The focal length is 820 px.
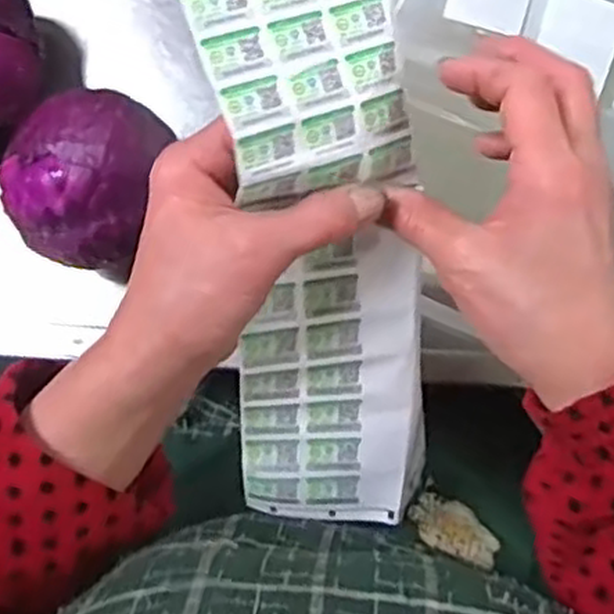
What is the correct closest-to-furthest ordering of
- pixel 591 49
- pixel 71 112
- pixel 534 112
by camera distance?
pixel 534 112 < pixel 71 112 < pixel 591 49

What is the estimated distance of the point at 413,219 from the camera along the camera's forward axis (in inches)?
13.14

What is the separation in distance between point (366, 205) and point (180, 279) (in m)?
0.08

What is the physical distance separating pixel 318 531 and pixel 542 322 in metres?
0.15

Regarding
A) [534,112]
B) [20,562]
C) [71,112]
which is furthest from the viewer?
[71,112]

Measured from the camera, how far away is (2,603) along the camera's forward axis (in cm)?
34.1

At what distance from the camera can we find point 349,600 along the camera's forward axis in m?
0.31

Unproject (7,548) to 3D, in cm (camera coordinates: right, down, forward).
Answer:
(-11.5, 9.0, 33.6)

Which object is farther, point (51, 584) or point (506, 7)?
point (506, 7)

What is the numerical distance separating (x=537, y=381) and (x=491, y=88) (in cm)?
11.3

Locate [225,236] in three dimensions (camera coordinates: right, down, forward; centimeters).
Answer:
(-3.1, -2.8, 31.0)

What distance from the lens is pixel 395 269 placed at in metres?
0.36

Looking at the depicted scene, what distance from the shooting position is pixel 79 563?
0.35 meters

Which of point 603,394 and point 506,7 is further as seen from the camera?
point 506,7

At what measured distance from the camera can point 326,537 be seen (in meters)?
0.38

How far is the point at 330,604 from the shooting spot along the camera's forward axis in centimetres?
30.4

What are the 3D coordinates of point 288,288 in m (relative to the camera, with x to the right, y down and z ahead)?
(-0.007, -0.009, 0.355)

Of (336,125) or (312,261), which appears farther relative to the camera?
(312,261)

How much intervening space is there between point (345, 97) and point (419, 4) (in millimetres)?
271

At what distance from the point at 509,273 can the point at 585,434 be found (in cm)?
6.3

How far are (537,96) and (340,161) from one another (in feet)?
0.27

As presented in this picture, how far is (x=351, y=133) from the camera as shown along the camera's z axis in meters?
0.33

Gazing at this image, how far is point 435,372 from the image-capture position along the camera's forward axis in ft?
1.77
